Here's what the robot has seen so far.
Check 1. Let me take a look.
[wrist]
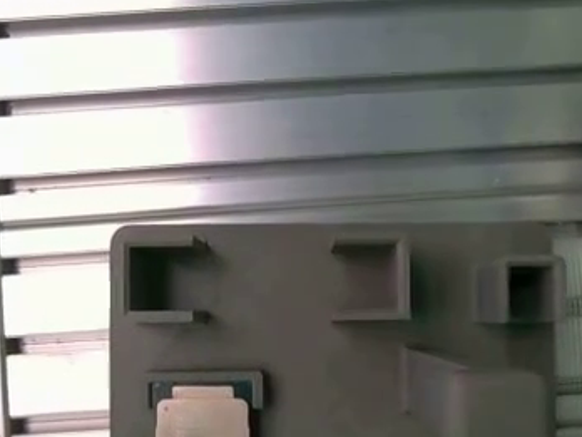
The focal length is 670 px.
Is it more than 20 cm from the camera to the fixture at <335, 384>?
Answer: Yes.
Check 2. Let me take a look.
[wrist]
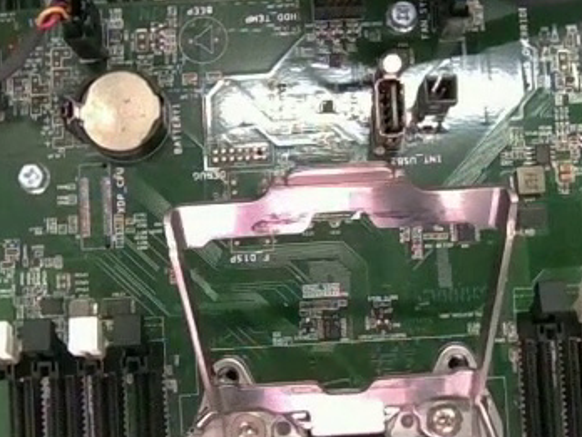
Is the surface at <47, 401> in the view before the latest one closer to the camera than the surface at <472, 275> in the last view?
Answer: No.
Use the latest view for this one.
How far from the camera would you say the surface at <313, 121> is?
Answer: 17.0 cm.
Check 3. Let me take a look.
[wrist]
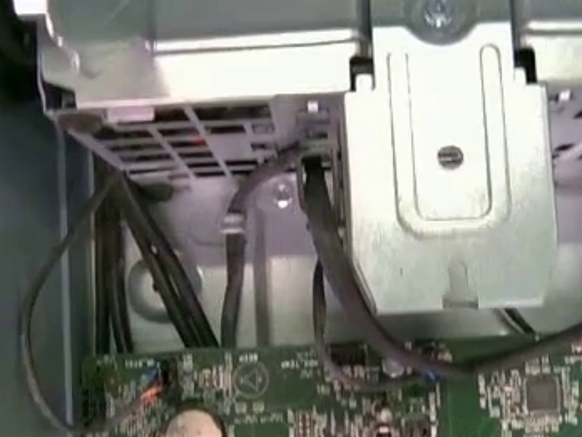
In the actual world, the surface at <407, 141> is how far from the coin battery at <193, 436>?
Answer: 12.8 cm.
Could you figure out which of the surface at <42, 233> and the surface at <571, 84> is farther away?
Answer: The surface at <42, 233>.
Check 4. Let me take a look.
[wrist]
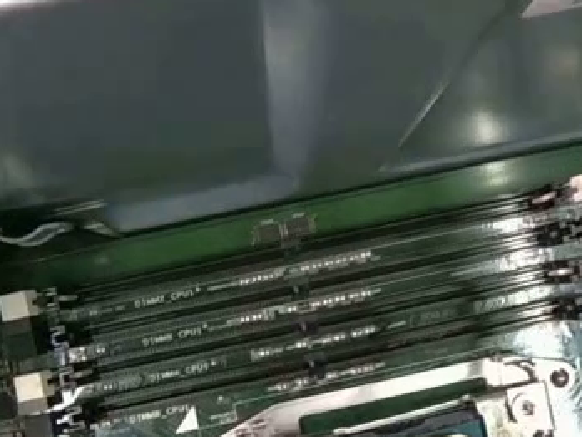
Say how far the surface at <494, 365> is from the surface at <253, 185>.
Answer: 8.2 cm.
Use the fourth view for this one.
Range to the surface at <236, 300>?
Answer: 18.0 cm.
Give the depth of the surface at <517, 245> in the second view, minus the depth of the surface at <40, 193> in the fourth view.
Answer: 2.3 cm.
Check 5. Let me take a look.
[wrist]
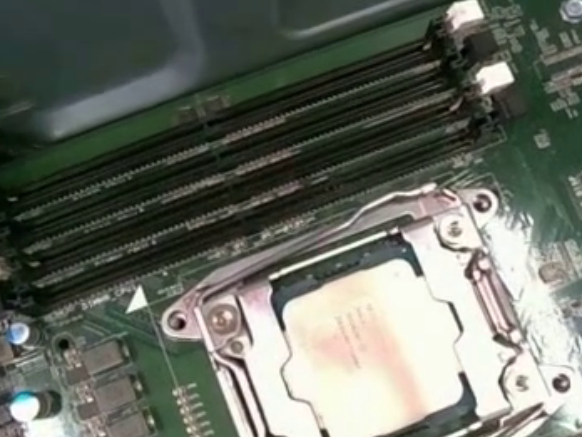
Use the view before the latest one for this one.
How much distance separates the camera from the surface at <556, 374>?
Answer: 17.9 cm.
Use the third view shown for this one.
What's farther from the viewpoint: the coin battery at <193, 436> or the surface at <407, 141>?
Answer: The coin battery at <193, 436>.
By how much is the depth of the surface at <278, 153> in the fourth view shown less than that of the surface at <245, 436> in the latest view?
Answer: 3.7 cm.
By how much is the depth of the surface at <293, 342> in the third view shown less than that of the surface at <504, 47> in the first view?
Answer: 10.0 cm.
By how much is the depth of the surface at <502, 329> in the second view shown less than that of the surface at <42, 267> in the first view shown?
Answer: 17.6 cm.
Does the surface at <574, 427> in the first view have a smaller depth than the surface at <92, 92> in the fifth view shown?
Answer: No.
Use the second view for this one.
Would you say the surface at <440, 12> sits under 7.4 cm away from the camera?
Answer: No.
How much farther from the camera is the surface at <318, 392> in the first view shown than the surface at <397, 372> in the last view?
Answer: 14.2 cm.
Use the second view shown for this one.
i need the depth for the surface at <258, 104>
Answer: 17.1 cm.
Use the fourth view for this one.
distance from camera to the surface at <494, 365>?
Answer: 17.7 cm.
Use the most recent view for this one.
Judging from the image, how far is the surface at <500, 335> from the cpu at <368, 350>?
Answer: 3.7 cm.
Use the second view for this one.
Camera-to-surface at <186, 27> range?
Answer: 17.5 cm.
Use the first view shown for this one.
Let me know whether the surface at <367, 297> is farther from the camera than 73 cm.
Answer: No.
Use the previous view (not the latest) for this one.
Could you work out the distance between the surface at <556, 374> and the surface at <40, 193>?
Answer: 14.0 cm.
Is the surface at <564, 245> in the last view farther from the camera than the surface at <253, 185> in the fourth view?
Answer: Yes.
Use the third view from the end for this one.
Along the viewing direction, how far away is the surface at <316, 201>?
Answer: 17.1 cm.
